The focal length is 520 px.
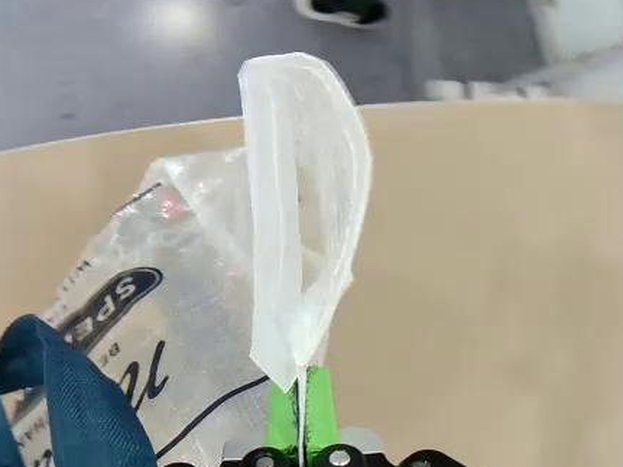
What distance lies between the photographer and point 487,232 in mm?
561

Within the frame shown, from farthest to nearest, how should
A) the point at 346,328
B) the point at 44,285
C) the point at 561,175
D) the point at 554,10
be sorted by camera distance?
1. the point at 554,10
2. the point at 561,175
3. the point at 346,328
4. the point at 44,285

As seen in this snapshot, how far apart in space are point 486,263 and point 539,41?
149.6 cm

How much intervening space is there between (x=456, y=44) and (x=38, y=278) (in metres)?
1.508

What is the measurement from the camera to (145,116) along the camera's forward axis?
4.305ft

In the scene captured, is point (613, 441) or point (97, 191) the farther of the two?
point (613, 441)

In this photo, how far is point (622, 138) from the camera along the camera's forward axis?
2.047ft

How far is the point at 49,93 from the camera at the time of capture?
123.6 centimetres

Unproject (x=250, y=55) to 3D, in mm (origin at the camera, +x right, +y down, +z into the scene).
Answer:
(-167, -493, 1389)

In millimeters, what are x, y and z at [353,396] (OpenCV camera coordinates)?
(43, 168, 522)

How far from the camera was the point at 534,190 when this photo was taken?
0.579m

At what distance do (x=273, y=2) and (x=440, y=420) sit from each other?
49.04 inches

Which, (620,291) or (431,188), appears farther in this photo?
(620,291)

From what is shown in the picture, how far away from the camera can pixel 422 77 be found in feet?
5.087

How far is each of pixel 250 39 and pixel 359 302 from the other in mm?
1082

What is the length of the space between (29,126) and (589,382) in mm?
1355

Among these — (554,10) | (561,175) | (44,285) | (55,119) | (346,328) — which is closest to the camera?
(44,285)

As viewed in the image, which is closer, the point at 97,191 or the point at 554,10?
the point at 97,191

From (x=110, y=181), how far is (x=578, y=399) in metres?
0.621

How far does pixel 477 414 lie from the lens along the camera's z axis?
56.5cm

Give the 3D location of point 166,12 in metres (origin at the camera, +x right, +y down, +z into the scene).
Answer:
(-0.395, -0.610, 1.318)

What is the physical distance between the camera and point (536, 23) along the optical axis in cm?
169.4

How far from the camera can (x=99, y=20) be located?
126.6 centimetres
